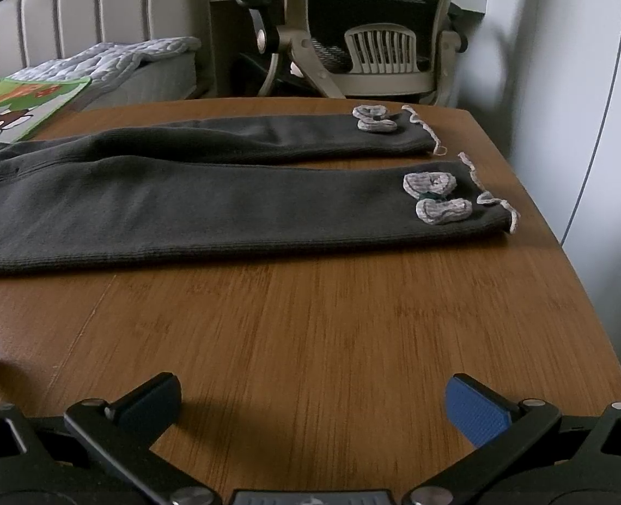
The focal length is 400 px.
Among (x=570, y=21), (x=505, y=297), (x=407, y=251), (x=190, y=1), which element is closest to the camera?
(x=505, y=297)

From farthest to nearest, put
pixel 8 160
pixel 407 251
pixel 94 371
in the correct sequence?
pixel 8 160
pixel 407 251
pixel 94 371

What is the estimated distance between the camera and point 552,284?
0.206 metres

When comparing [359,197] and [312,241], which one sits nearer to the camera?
[312,241]

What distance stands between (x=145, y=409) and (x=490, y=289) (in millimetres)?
177

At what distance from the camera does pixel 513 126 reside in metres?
1.012

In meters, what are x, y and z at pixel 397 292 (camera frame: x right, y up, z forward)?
(0.044, -0.020, 0.201)

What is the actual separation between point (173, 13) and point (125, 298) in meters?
1.260

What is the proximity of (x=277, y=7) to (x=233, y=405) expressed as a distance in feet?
2.855

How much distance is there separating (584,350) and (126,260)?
0.251m

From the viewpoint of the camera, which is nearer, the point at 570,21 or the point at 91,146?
the point at 91,146

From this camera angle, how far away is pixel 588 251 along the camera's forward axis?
2.226ft

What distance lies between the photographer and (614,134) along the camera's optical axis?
567 mm

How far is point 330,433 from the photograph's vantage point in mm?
141

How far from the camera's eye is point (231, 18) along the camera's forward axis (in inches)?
50.93

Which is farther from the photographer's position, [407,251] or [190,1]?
[190,1]

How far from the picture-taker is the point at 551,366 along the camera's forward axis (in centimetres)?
16.1

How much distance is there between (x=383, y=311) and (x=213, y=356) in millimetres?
82

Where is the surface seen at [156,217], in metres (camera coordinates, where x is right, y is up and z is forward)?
(-0.098, 0.023, 0.245)

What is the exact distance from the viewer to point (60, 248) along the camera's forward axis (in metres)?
0.222

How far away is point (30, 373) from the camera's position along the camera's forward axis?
155 millimetres

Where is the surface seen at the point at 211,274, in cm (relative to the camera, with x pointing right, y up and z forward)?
(-5.3, -1.1, 21.2)

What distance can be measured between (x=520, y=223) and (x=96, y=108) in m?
0.685
